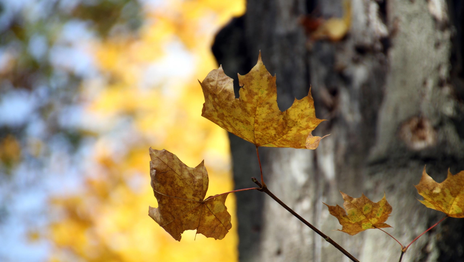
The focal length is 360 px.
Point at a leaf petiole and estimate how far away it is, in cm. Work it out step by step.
Location: (229, 192)
Endpoints: (203, 200), (259, 187)
Size in the image = sqrt((259 - 203)^2 + (200 - 187)^2) = 57 px
True size: about 4.6 cm
Depth = focal length * true size / size in the image = 360 * 4.6 / 57 = 29.1 cm
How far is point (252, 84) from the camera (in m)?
0.272
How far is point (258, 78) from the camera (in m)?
0.268
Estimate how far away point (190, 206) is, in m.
0.289
